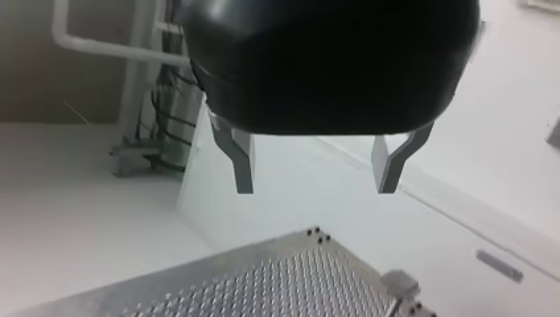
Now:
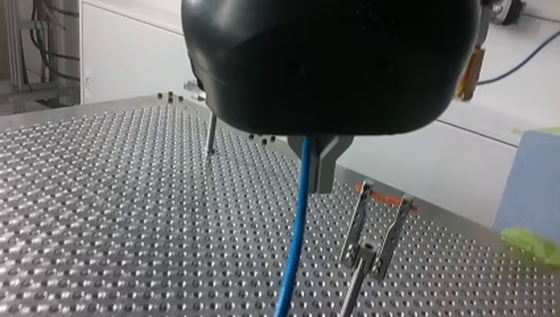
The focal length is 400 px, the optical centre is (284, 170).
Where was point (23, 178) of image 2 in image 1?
out of view
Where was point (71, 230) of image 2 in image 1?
out of view
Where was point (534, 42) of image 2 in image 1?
out of view
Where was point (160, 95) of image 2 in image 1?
[309, 232]
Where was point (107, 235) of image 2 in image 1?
out of view
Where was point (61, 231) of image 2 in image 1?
out of view
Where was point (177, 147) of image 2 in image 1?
out of view
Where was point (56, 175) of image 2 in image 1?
out of view
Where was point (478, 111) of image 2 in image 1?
out of view
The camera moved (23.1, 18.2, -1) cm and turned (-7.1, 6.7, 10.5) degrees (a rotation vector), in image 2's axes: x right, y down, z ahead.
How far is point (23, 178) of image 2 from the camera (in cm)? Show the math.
Match in image 1: out of view, so can't triangulate
Depth by eye ~ 47.9 cm
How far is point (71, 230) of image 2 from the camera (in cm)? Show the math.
Match in image 1: out of view, so can't triangulate
Depth by eye ~ 41.6 cm
